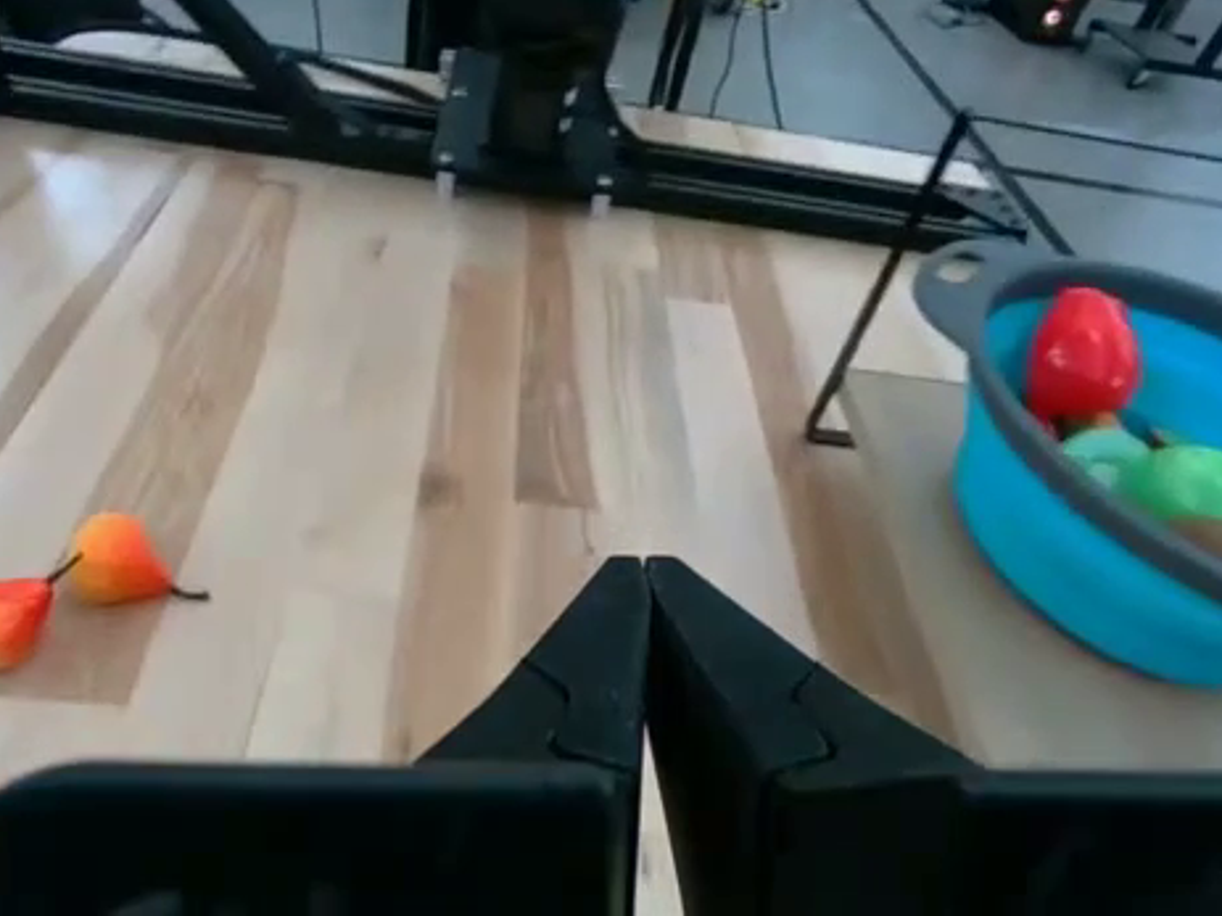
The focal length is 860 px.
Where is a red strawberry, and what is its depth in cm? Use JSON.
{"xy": [1080, 355], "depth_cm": 35.8}
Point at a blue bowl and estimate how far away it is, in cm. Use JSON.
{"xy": [1170, 537], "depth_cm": 25.3}
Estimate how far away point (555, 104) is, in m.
0.565
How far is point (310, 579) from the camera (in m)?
0.346
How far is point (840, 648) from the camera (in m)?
0.365
